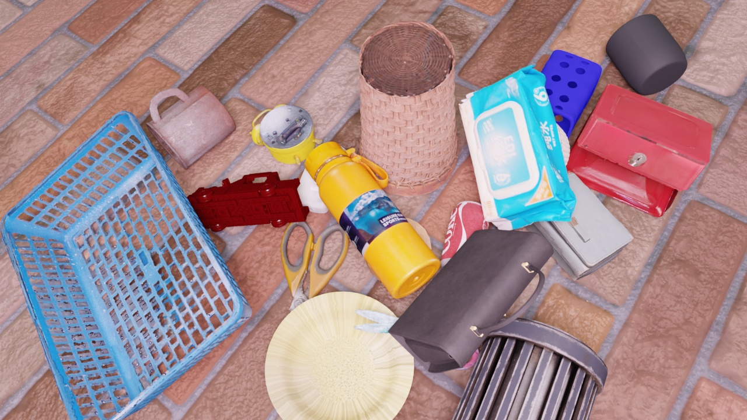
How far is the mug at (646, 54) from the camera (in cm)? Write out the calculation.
Edge pixels: (624, 23), (669, 86)
Physical size parallel to the image plane ~ 12.0 cm
Size in the image = sqrt((669 - 624)**2 + (86 - 23)**2) = 77 px
Focal length ~ 540 px
Depth = focal length * physical size / size in the image = 540 * 12.0 / 77 = 84.2 cm
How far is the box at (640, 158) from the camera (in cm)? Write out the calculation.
Edge pixels: (585, 124), (699, 174)
Physical size parallel to the image plane ~ 17.3 cm
Size in the image = sqrt((699 - 585)**2 + (174 - 124)**2) = 124 px
Depth = focal length * physical size / size in the image = 540 * 17.3 / 124 = 75.3 cm
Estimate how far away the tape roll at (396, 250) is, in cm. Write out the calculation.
Edge pixels: (383, 229), (425, 284)
Physical size parallel to the image plane ~ 9.7 cm
Size in the image = sqrt((425 - 383)**2 + (284 - 229)**2) = 69 px
Depth = focal length * physical size / size in the image = 540 * 9.7 / 69 = 75.9 cm
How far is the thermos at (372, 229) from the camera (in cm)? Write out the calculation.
Edge pixels: (321, 144), (423, 285)
Physical size parallel to the image plane ~ 23.6 cm
Size in the image = sqrt((423 - 321)**2 + (285 - 144)**2) = 174 px
Depth = focal length * physical size / size in the image = 540 * 23.6 / 174 = 73.2 cm
